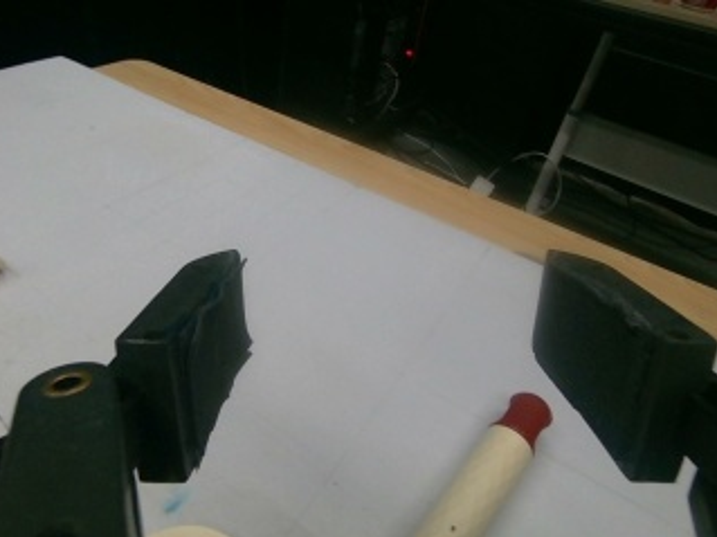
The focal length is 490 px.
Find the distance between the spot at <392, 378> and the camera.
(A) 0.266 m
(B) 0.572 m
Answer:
(A) 0.266 m
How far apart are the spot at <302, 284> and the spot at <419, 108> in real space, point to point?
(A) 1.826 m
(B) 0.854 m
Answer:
(A) 1.826 m
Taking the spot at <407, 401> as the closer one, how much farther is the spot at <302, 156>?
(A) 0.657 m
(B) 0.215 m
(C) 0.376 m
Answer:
(B) 0.215 m
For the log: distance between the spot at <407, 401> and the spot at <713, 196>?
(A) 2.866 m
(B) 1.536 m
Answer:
(B) 1.536 m
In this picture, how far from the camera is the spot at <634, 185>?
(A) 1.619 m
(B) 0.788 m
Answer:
(A) 1.619 m
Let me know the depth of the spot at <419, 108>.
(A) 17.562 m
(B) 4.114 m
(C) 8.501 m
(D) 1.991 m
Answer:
(D) 1.991 m
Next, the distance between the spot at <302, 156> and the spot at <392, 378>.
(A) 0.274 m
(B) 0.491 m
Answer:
(A) 0.274 m
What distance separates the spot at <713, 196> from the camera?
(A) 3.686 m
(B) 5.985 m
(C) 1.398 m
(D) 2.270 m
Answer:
(C) 1.398 m
